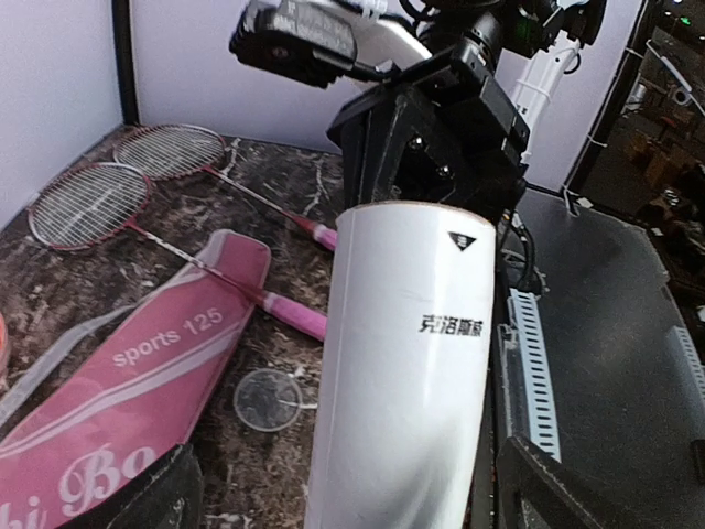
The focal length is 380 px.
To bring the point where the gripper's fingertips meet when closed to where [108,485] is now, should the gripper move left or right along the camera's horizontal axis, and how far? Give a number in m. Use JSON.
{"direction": "left", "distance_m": 0.207}

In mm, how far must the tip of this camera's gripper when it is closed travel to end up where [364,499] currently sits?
26

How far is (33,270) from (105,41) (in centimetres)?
53.0

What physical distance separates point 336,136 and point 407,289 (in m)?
0.13

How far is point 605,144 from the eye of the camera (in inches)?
24.35

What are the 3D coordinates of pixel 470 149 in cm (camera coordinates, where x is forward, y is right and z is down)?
(18.1, 6.6, -6.0)

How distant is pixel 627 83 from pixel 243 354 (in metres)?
0.80

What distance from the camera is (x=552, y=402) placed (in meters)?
0.38

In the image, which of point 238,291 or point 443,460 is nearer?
point 443,460

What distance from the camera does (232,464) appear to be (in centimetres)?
29.7

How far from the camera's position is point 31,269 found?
1.315ft

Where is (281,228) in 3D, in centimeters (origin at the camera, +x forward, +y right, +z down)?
(52.6, -8.6, -5.2)

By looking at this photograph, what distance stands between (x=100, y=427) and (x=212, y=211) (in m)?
0.34

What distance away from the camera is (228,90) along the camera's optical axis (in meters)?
0.72

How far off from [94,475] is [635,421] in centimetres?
60.9

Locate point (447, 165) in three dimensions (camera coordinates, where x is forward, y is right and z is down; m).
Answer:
(0.177, 0.052, -0.049)

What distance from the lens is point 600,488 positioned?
0.975 feet

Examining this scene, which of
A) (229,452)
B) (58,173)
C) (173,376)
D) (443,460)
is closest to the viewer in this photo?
(443,460)

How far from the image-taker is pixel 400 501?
10.4 cm

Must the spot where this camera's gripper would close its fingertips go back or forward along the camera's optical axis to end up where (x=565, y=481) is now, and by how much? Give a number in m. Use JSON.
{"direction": "back", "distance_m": 0.029}

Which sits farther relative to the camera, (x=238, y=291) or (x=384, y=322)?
(x=238, y=291)

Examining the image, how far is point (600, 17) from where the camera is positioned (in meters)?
0.32

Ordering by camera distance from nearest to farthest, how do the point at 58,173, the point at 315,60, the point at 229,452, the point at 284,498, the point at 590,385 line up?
the point at 315,60 → the point at 284,498 → the point at 229,452 → the point at 590,385 → the point at 58,173

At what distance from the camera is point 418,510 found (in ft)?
0.34

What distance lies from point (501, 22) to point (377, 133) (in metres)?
0.15

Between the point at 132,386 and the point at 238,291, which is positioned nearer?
the point at 132,386

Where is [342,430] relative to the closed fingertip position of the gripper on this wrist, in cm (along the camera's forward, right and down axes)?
(2.4, -0.3, 0.0)
